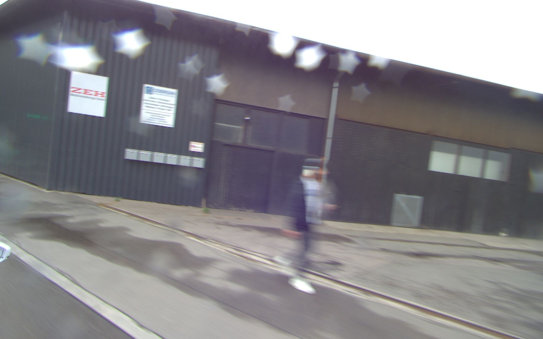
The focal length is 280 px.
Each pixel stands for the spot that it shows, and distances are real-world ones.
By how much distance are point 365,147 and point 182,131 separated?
6.79 meters

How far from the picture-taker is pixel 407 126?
36.9 ft

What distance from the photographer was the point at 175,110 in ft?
30.2

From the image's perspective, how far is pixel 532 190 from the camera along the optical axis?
1285 centimetres

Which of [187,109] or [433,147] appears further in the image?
[433,147]

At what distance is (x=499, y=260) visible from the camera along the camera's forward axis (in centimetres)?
822

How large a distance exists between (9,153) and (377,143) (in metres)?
13.8

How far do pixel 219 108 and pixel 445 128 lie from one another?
366 inches

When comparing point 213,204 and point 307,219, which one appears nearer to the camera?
point 307,219

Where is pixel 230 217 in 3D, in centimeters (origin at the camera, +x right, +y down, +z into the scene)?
(-136, 126, 909)

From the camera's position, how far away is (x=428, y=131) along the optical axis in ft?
37.6

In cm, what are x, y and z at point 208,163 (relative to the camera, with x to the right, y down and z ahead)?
(-224, -46, 979)

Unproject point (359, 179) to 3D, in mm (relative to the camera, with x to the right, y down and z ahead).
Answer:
(3371, 105, 10814)

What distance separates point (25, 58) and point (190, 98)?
20.2 ft

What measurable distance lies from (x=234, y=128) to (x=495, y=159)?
12.5m

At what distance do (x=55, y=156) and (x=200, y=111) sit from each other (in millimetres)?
4544

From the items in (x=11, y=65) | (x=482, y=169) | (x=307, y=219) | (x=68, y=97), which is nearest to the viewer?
(x=307, y=219)

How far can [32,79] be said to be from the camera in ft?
30.9

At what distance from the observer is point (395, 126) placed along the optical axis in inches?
439

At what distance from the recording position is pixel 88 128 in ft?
28.5

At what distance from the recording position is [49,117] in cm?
872

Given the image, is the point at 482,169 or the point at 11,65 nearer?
the point at 11,65

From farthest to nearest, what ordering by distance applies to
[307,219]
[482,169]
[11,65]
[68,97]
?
[482,169], [11,65], [68,97], [307,219]
